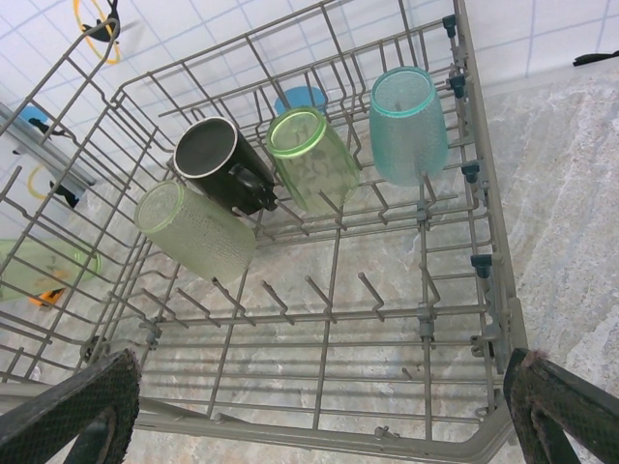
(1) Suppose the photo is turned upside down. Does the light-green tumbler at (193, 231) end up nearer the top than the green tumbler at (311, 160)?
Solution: yes
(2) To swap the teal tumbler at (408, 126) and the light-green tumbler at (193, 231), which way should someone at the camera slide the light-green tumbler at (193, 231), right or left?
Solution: right
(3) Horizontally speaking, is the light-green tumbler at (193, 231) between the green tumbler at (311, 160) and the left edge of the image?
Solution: yes
